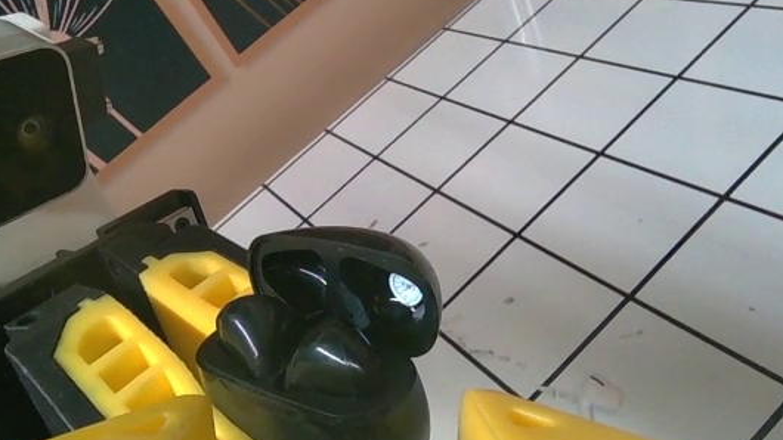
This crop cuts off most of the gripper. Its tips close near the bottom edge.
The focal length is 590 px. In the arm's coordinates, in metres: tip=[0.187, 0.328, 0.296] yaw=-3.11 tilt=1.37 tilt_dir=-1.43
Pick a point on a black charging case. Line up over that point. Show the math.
Black charging case: pixel (339, 424)
Spot straight below the gripper: (339, 427)
Offset right in the picture: about 0.000 m
Offset up in the picture: about 0.000 m
Picture right, in the arm's axes = (cos(yaw), sin(yaw)) = (cos(-3.11), sin(-3.11)) = (-1.000, -0.032)
Picture up, in the arm's axes = (-sin(yaw), cos(yaw)) = (0.032, -1.000)
Move = offset right * picture right + offset up * picture up = 0.000 * (-1.000, -0.032) + 0.000 * (0.032, -1.000) = (0.000, 0.000) m
New position = tip + move = (0.187, 0.328) + (0.000, 0.000) = (0.187, 0.328) m
Distance to move = sqrt(0.000^2 + 0.000^2) = 0.000 m
Lined up before moving (within 0.02 m)? 0.000 < 0.02, so yes
